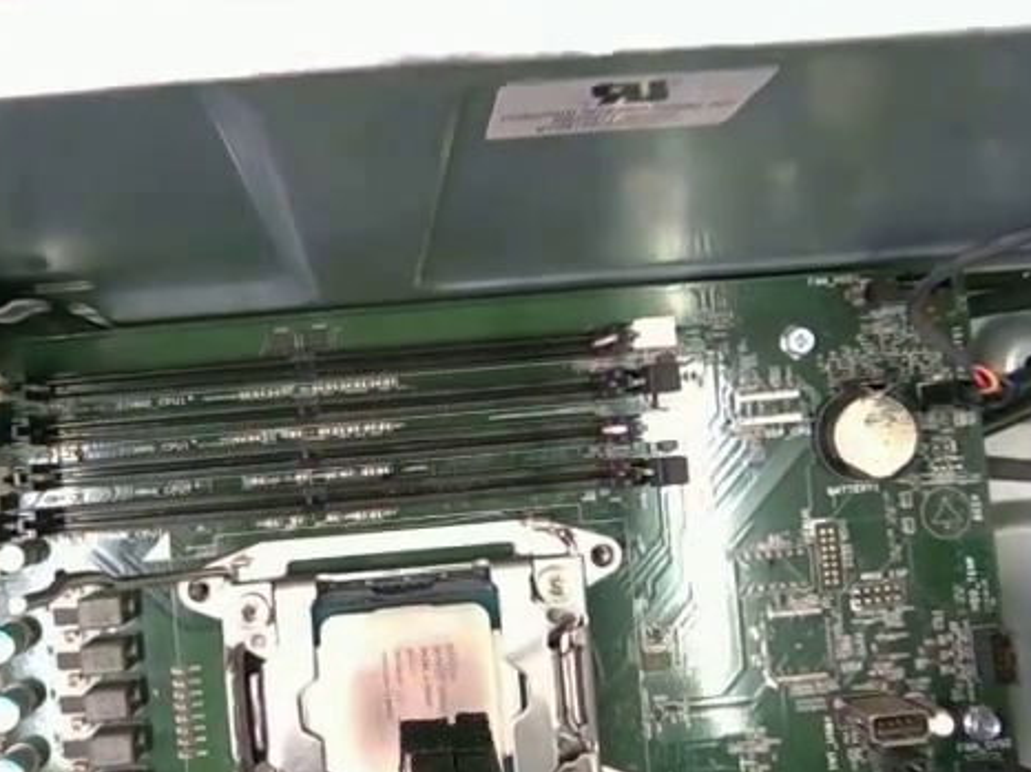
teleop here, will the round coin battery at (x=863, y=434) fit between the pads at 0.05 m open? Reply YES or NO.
YES
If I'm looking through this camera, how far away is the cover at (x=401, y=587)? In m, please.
Looks like 0.200 m.
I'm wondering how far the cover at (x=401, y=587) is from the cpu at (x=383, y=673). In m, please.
~0.019 m
